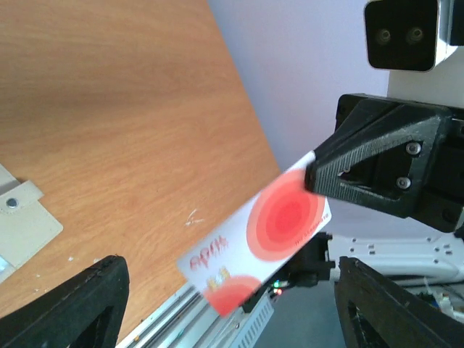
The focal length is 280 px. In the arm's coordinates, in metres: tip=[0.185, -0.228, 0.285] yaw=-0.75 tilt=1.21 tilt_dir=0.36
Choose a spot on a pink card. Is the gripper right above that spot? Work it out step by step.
Pink card: pixel (250, 246)
Spot straight below the gripper: left of the picture
Error right in the picture ≈ 0.039 m
Error up in the picture ≈ 0.021 m
Picture right, in the arm's axes = (cos(yaw), sin(yaw)) = (cos(-0.75), sin(-0.75)) = (0.732, -0.682)
Picture up, in the arm's axes = (-sin(yaw), cos(yaw)) = (0.682, 0.732)
Move = error right * picture right + error up * picture up = 0.039 * (0.732, -0.682) + 0.021 * (0.682, 0.732) = (0.043, -0.011) m
Goal = tip + move = (0.185, -0.228) + (0.043, -0.011) = (0.228, -0.239) m
Distance to move = sqrt(0.043^2 + (-0.011)^2) = 0.044 m
Lined up (within 0.02 m)? 0.044 >= 0.02, so no
